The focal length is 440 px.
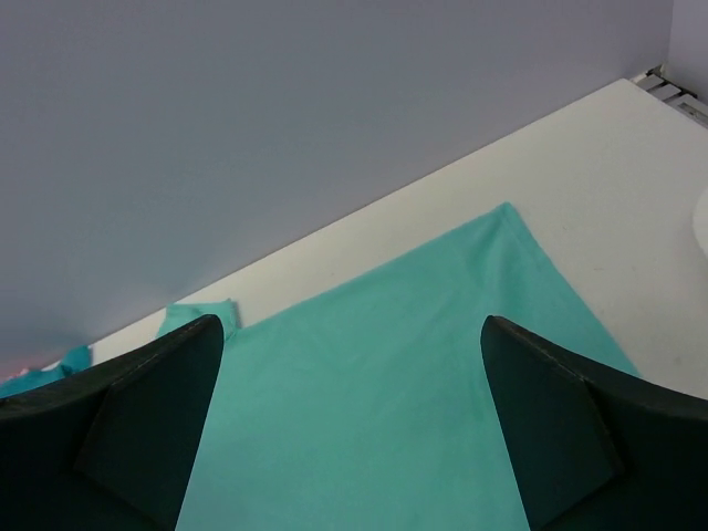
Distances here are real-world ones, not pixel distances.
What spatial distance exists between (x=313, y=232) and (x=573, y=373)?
0.549m

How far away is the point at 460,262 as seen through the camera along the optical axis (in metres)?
0.481

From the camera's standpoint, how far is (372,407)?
42.2 cm

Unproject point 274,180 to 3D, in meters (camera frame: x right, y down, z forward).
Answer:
(-0.098, -0.106, 0.555)

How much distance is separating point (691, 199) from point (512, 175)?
18.0cm

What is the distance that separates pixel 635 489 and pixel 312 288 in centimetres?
50.0

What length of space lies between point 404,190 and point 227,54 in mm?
276

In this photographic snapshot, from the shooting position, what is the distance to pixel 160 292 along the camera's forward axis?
65.3 centimetres

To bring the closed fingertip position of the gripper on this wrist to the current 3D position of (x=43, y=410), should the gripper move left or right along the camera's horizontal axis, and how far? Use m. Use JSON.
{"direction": "left", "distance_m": 0.046}

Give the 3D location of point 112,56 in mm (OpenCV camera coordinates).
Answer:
(-231, -199, 415)

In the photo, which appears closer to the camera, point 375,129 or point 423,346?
point 423,346

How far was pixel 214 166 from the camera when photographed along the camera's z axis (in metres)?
0.521

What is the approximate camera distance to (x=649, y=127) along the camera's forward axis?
48.3 cm

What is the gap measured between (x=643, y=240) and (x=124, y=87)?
53.0cm

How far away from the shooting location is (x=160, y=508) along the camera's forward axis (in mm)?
103

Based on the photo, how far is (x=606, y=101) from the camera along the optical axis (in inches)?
21.07

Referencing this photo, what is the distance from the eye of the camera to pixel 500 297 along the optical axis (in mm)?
436

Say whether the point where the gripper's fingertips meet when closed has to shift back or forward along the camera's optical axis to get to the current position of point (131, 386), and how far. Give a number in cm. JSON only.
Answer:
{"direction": "back", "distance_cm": 5.9}

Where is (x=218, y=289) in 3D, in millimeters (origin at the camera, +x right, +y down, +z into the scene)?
(-195, 37, 638)

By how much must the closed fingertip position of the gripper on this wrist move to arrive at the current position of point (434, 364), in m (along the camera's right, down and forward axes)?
(0.083, 0.078, 0.272)

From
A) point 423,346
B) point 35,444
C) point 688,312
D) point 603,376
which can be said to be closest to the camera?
point 35,444

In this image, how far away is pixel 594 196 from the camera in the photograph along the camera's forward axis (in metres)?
0.460

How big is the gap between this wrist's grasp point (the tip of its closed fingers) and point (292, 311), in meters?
0.404

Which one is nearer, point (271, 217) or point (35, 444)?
point (35, 444)

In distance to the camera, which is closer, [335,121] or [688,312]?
[688,312]

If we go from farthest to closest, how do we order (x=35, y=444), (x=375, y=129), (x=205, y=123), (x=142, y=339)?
(x=142, y=339)
(x=375, y=129)
(x=205, y=123)
(x=35, y=444)

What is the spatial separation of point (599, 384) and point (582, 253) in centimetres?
38.8
